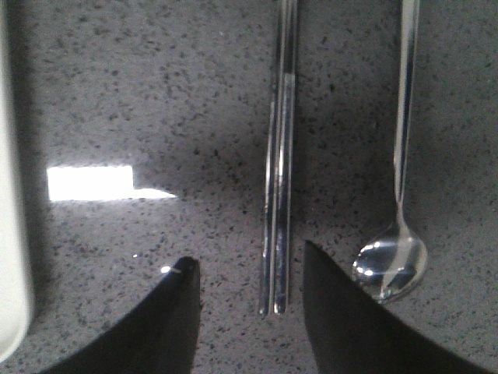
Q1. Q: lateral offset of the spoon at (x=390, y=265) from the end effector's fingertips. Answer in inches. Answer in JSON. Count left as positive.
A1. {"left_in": -2.6}

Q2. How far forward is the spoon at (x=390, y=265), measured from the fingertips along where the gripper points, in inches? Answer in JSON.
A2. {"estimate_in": 2.5}

